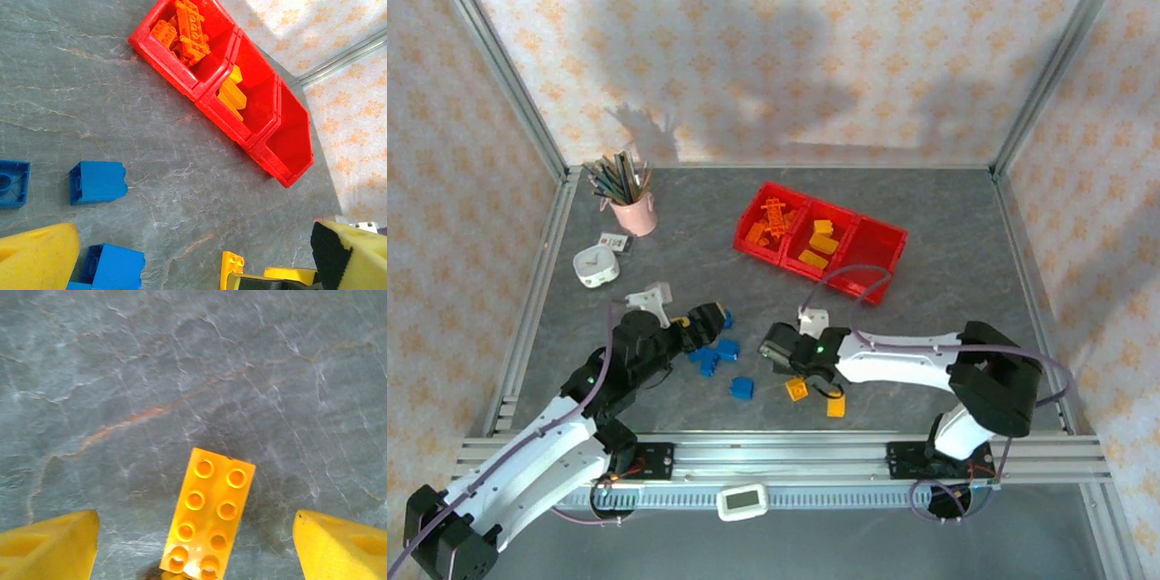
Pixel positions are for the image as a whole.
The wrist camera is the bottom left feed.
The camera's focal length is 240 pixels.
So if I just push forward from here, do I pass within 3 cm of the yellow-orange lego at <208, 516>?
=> yes
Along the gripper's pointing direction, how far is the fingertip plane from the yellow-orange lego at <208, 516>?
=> Estimated 1.6 cm.
